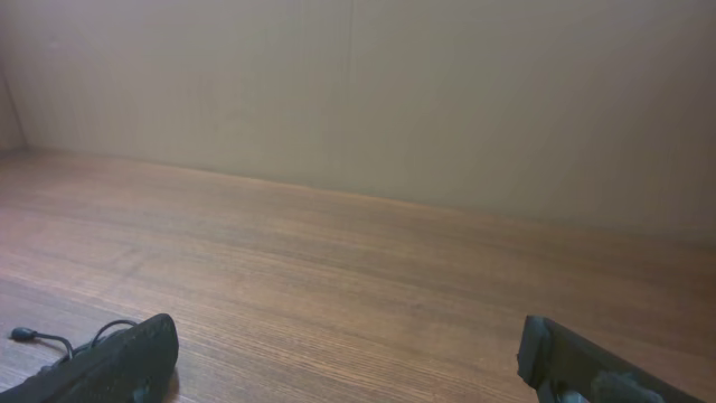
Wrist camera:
For this image, determine the depth of the point at 411,105. Measure in cm. Leave out the unit. -> 58.4
What's the depth of the point at 465,330 in this frame? Measure in cm. Leave out the unit. -> 35.8
Tell me which of the point at 351,281 and the point at 179,177 sits nearer to the lens. -> point at 351,281
Depth to the point at 529,85, please. Measure in cm. Leave out the unit. -> 52.4
